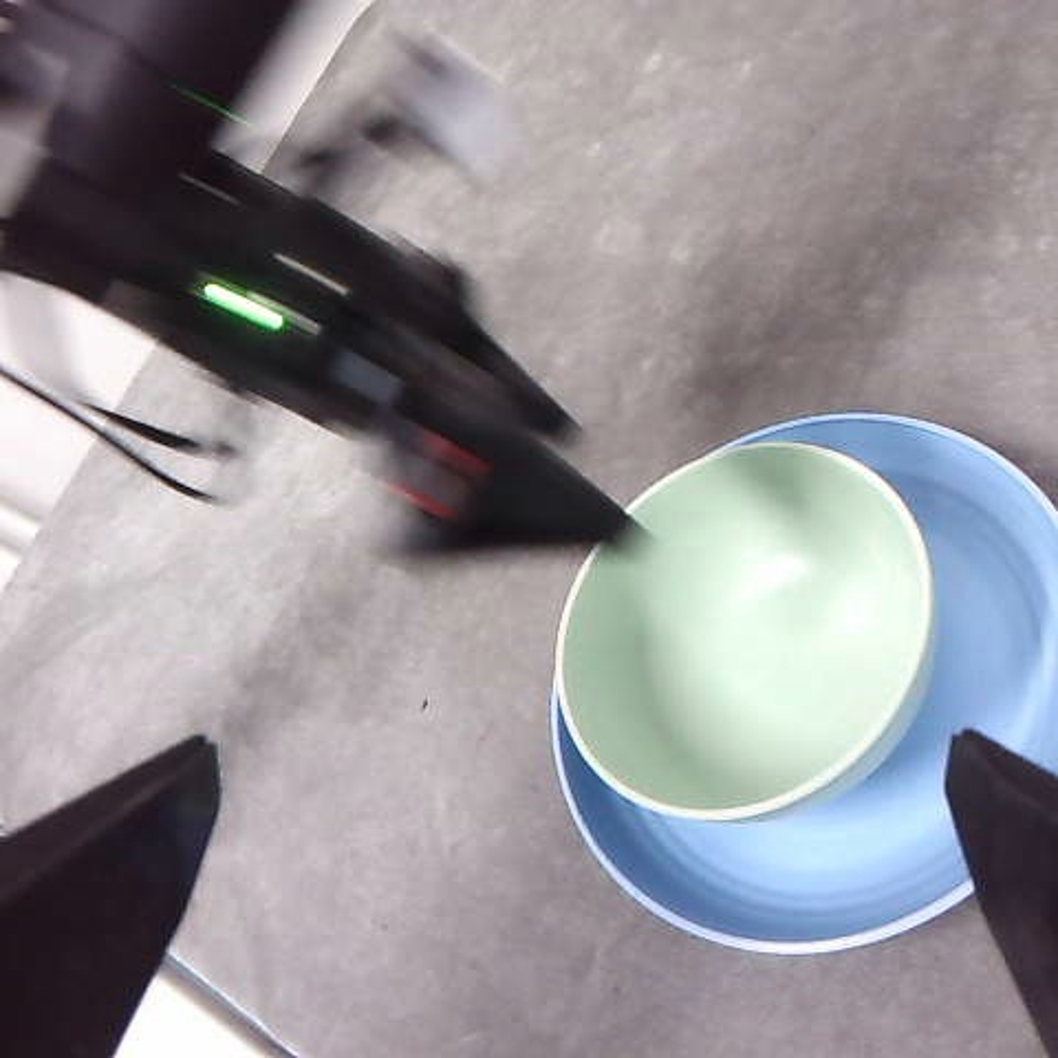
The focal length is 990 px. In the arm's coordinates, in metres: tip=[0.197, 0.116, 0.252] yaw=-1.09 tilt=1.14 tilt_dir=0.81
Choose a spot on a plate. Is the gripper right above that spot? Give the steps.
Plate: at (1017, 664)
Where the gripper would land: below the image
Error right in the image ≈ 0.020 m
Error up in the image ≈ 0.116 m
Image right, in the arm's axes = (cos(yaw), sin(yaw)) = (cos(-1.09), sin(-1.09)) = (0.462, -0.887)
Image up, in the arm's axes = (-sin(yaw), cos(yaw)) = (0.887, 0.462)
Move = error right × image right + error up × image up = 0.020 × (0.462, -0.887) + 0.116 × (0.887, 0.462) = (0.112, 0.036) m
Target = tip + move = (0.197, 0.116) + (0.112, 0.036) = (0.309, 0.152) m
Length of the move = √(0.112² + 0.036²) = 0.118 m
Lined up (within 0.02 m)? 0.118 ≥ 0.02, so no
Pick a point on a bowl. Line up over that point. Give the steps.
Bowl: at (752, 629)
Where the gripper would land: below the image
Error right in the image ≈ -0.068 m
Error up in the image ≈ 0.156 m
Image right, in the arm's axes = (cos(yaw), sin(yaw)) = (cos(-1.09), sin(-1.09)) = (0.462, -0.887)
Image up, in the arm's axes = (-sin(yaw), cos(yaw)) = (0.887, 0.462)
Move = error right × image right + error up × image up = -0.068 × (0.462, -0.887) + 0.156 × (0.887, 0.462) = (0.107, 0.132) m
Target = tip + move = (0.197, 0.116) + (0.107, 0.132) = (0.304, 0.248) m
Length of the move = √(0.107² + 0.132²) = 0.170 m
Lined up to begin with (within 0.02 m)? 0.170 ≥ 0.02, so no
